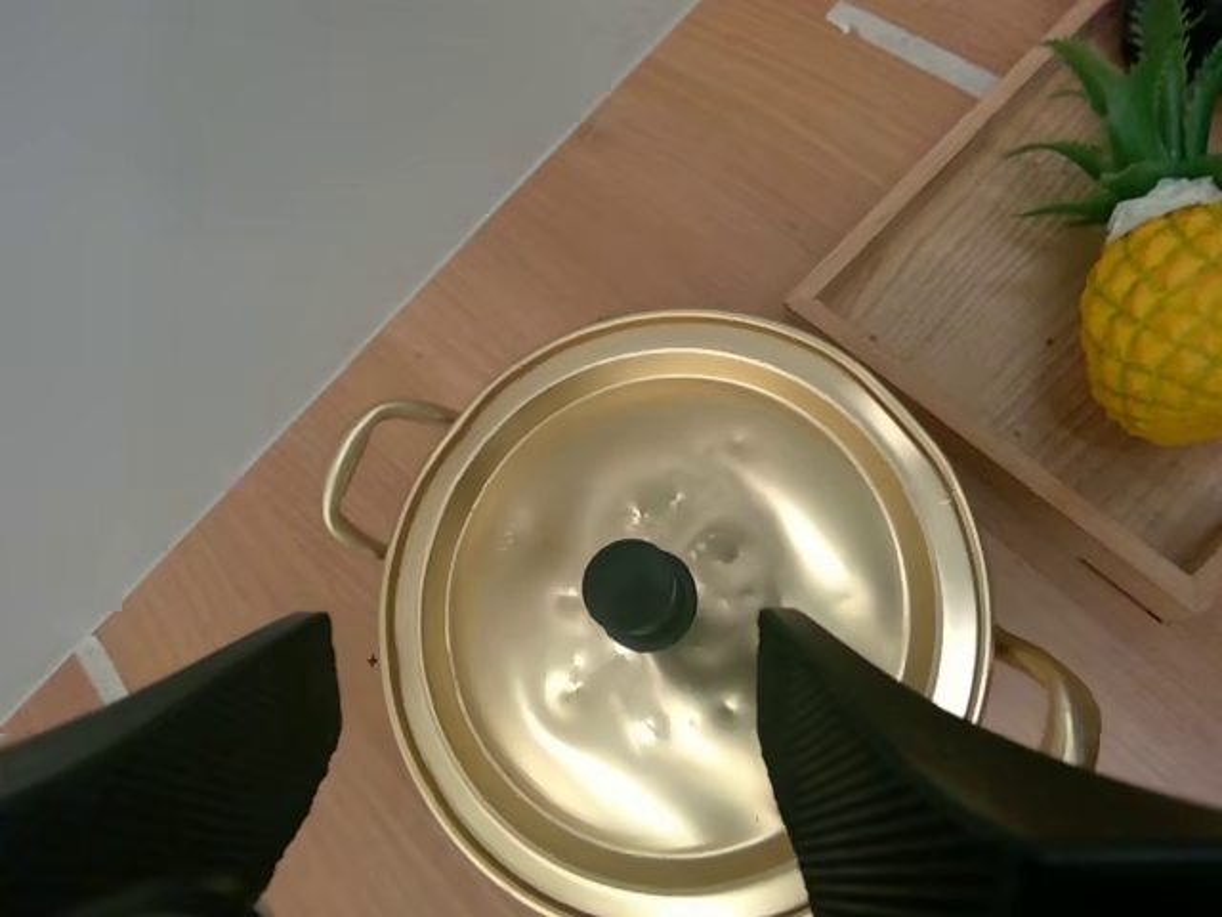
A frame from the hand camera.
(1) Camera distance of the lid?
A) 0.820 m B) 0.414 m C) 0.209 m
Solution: C) 0.209 m
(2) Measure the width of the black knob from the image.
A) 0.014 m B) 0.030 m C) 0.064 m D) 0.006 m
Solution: B) 0.030 m
